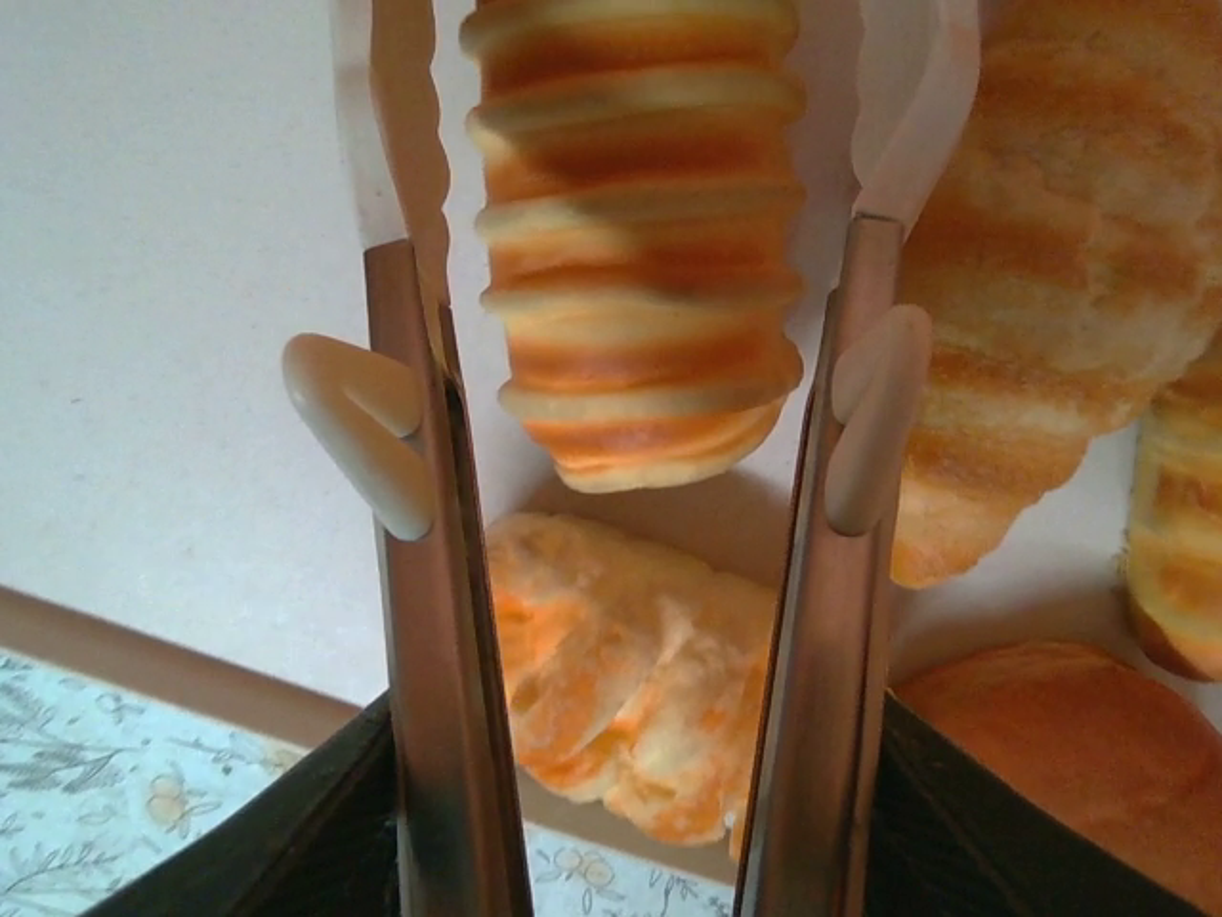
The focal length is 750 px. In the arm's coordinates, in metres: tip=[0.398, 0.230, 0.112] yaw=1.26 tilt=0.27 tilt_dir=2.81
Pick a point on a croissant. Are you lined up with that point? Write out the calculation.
Croissant: at (631, 119)
Spot straight below the gripper: (624, 551)
Error right in the image ≈ 0.002 m
Error up in the image ≈ 0.083 m
Image right, in the arm's axes = (cos(yaw), sin(yaw)) = (cos(1.26), sin(1.26)) = (0.306, 0.952)
Image up, in the arm's axes = (-sin(yaw), cos(yaw)) = (-0.952, 0.306)
Move = error right × image right + error up × image up = 0.002 × (0.306, 0.952) + 0.083 × (-0.952, 0.306) = (-0.078, 0.027) m
Goal = tip + move = (0.398, 0.230) + (-0.078, 0.027) = (0.320, 0.257) m
Distance to move = √((-0.078)² + 0.027²) = 0.083 m
Lined up (within 0.02 m)? 0.083 ≥ 0.02, so no
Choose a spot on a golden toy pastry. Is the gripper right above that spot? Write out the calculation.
Golden toy pastry: at (634, 648)
Spot straight below the gripper: (624, 551)
Error right in the image ≈ 0.001 m
Error up in the image ≈ -0.016 m
Image right, in the arm's axes = (cos(yaw), sin(yaw)) = (cos(1.26), sin(1.26)) = (0.306, 0.952)
Image up, in the arm's axes = (-sin(yaw), cos(yaw)) = (-0.952, 0.306)
Move = error right × image right + error up × image up = 0.001 × (0.306, 0.952) + (-0.016) × (-0.952, 0.306) = (0.016, -0.004) m
Goal = tip + move = (0.398, 0.230) + (0.016, -0.004) = (0.414, 0.226) m
Distance to move = √(0.016² + (-0.004)²) = 0.016 m
Lined up (within 0.02 m)? 0.016 < 0.02, so yes
